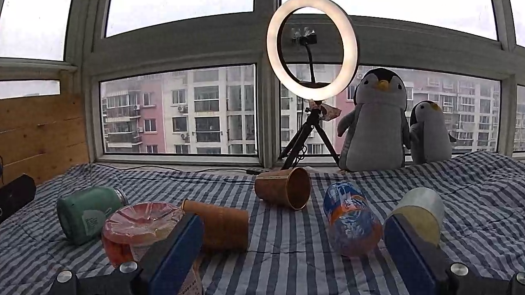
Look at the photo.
Question: Suppose the tripod at (302,137) and the cup at (283,186) were aligned directly in front of the lens, one behind the other. Which would hide the other, the cup at (283,186) or the tripod at (302,137)?
Answer: The cup

Question: If the cup at (283,186) and the tripod at (302,137) were towed in a line straight toward the camera, would the tripod at (302,137) be in front?
Answer: No

